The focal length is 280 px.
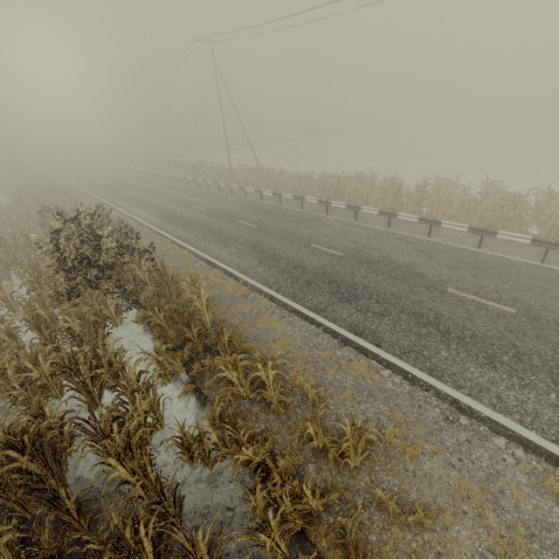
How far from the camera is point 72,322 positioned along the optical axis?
28.0 feet

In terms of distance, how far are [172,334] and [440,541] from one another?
7.27m

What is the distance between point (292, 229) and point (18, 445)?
12.5 metres

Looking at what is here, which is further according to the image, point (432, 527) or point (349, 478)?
point (349, 478)

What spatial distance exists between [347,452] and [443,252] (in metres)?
9.03

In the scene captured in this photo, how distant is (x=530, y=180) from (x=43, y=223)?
113 feet

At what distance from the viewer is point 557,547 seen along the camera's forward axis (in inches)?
158

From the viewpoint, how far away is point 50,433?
513 cm

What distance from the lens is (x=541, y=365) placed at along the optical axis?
20.6 ft

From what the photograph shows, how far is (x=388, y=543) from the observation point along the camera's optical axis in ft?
13.9

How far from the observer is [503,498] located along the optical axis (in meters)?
4.55

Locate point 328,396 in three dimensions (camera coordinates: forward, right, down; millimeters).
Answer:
(6469, 1142, 2699)

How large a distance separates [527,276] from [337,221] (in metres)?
8.46

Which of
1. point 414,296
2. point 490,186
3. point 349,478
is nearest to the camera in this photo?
point 349,478

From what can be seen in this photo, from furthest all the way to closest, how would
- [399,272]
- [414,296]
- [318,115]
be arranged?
[318,115] > [399,272] > [414,296]

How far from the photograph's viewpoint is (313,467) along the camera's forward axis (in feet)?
17.2

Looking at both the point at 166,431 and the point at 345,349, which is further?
the point at 345,349

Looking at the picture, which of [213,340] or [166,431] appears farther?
[213,340]
